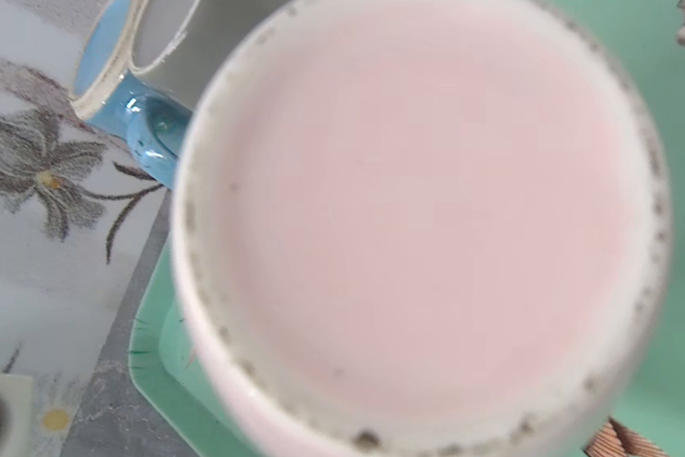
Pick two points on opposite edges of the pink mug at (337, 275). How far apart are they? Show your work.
Physical size ~ 4.9 cm
Endpoints: (177, 188), (602, 420)
Size in pixels = sqrt((602 - 177)**2 + (420 - 188)**2) = 484 px
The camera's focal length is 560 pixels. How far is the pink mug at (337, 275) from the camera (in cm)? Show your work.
Depth = focal length * physical size / size in pixels = 560 * 4.9 / 484 = 5.7 cm
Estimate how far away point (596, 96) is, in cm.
6.1
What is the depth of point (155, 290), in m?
0.41
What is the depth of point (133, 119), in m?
0.30
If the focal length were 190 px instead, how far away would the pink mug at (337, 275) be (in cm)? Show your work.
Depth = focal length * physical size / size in pixels = 190 * 4.9 / 484 = 1.9 cm
